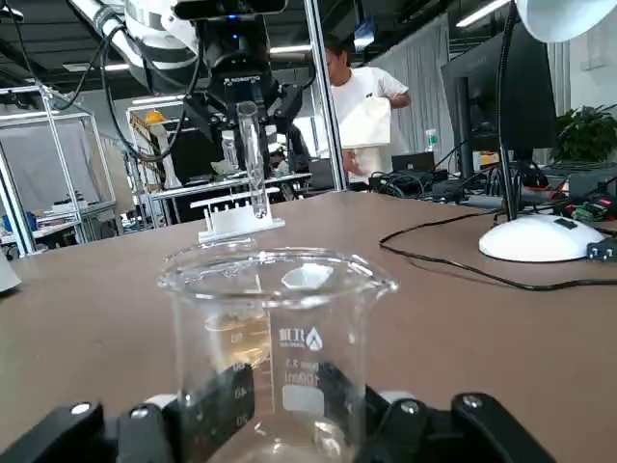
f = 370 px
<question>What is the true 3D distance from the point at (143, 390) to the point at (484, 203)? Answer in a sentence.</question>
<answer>I get 720 millimeters.</answer>
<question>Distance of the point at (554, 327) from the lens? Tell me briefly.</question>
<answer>Roughly 295 millimeters.</answer>
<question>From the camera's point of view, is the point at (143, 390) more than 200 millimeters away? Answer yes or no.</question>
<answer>yes</answer>
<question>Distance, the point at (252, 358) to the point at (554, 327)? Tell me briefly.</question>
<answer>Just about 279 millimeters.</answer>
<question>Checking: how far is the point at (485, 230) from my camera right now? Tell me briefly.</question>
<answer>Depth: 604 millimeters.</answer>
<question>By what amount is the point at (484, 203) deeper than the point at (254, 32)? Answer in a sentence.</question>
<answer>The point at (484, 203) is 381 millimeters farther back.</answer>
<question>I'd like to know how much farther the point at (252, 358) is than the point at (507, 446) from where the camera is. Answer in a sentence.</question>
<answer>It's 25 millimeters farther away.</answer>
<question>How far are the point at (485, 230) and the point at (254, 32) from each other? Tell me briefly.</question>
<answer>Just about 454 millimeters.</answer>
